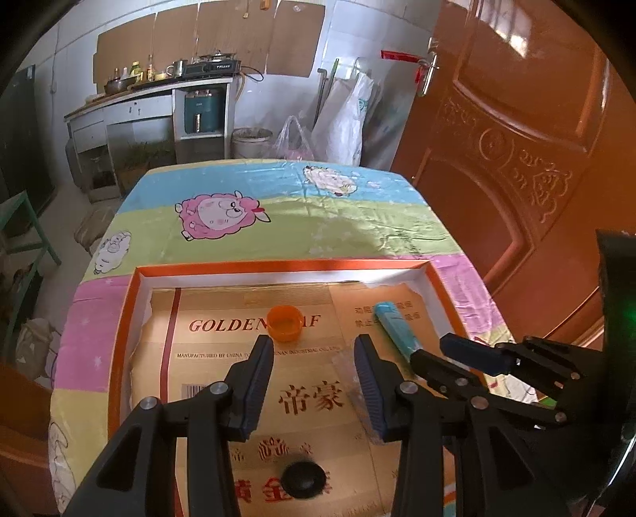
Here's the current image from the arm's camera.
Give me the depth of the spot at pixel x=157, y=198. Tell me briefly. Answer: Around 301 mm.
Which is closer to where the photo was taken from, the spot at pixel x=496, y=274 or the spot at pixel x=253, y=452? Tell me briefly. Answer: The spot at pixel x=253, y=452, it seems.
Estimate the camera's range to the spot at pixel x=404, y=363. Answer in a sentence. Answer: I'd say 197 mm.
Camera-to-spot at pixel x=217, y=251 range? Answer in a sentence. Answer: It's 252 mm away.
